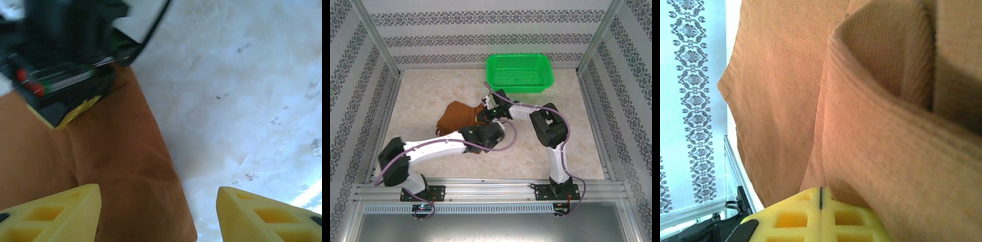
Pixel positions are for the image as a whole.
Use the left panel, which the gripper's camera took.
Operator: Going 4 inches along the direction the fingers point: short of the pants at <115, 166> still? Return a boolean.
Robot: False
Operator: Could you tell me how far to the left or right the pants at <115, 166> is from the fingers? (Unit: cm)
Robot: Left by 3.5 centimetres.
